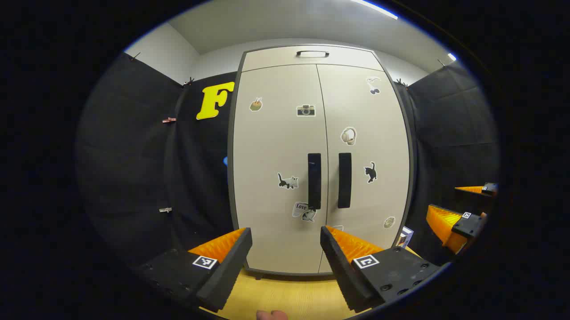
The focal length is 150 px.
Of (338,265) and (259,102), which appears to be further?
(259,102)

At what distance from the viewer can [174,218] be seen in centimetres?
73.9

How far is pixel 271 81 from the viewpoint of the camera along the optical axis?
0.369 meters

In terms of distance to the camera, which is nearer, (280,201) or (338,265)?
(338,265)

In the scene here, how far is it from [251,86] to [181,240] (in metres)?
1.230

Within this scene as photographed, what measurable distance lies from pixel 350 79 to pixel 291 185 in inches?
16.16

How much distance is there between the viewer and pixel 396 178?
0.990 ft

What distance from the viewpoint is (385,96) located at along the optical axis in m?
0.319

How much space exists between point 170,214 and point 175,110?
2.884 ft

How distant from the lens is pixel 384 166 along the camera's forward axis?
31.6cm

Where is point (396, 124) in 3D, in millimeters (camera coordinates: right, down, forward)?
(328, -126, 305)

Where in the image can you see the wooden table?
(289,298)

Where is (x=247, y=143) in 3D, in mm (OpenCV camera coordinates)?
(-97, -58, 368)

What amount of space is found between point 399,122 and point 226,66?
4.113 ft

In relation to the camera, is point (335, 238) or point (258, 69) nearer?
point (335, 238)

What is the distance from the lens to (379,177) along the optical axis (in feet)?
1.048

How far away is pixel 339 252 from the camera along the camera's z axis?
80 mm

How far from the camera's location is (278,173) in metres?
0.359

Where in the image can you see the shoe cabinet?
[285, 249]
